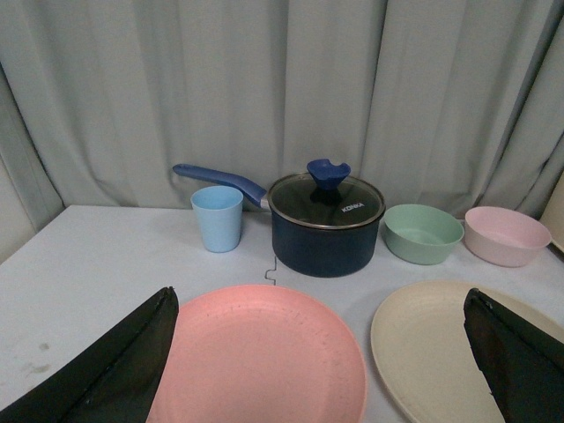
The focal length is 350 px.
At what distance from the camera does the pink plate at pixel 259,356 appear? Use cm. 38.2
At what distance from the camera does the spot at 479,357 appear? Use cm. 9.1
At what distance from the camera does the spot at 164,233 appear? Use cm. 58.3
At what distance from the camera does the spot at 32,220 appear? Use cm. 57.1
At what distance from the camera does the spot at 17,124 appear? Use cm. 53.2
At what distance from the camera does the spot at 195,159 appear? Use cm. 57.4
